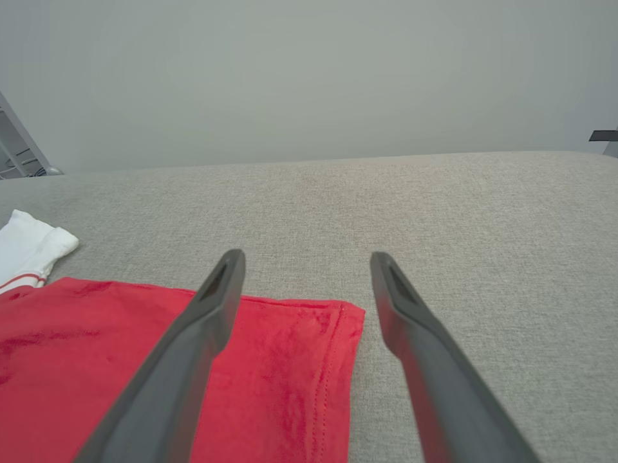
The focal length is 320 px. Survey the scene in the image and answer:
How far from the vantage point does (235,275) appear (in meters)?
0.10

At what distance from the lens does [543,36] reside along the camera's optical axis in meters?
0.45

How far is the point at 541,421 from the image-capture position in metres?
0.17

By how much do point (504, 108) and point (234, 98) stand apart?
1.494 ft

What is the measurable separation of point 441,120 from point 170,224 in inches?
18.41

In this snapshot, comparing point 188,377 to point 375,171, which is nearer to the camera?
point 188,377

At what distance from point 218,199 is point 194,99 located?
0.33m

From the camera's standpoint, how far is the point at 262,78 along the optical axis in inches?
20.79

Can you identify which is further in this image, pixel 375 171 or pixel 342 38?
pixel 342 38

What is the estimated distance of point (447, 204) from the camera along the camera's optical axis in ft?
1.01

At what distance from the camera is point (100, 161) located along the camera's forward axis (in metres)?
0.71

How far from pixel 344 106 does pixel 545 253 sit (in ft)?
1.29

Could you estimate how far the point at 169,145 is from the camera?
650 mm

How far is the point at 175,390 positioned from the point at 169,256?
23.9 centimetres

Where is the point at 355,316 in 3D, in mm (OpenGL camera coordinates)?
(30, -55, -204)

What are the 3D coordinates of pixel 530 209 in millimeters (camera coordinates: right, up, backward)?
(203, 20, -296)

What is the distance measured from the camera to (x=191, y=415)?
0.07 m

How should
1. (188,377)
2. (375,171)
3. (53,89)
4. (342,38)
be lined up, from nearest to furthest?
(188,377)
(375,171)
(342,38)
(53,89)

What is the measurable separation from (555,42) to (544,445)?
0.53m

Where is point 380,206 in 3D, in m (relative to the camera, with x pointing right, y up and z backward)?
(0.069, 0.024, -0.314)

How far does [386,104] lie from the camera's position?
53.5cm

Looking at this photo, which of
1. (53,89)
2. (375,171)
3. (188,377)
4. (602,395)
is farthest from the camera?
(53,89)

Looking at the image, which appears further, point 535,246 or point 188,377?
point 535,246
